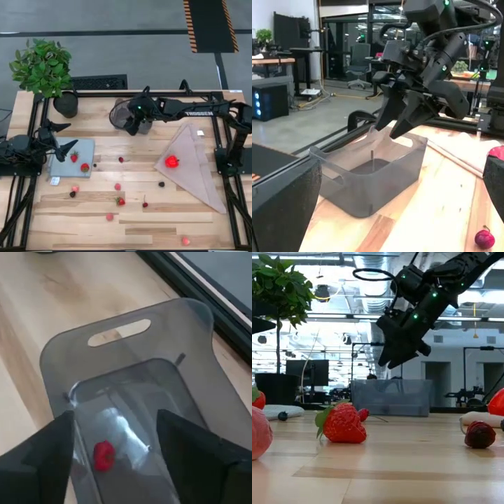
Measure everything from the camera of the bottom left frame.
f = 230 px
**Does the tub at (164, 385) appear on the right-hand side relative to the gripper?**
Yep.

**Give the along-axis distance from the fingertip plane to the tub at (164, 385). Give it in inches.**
5 inches.

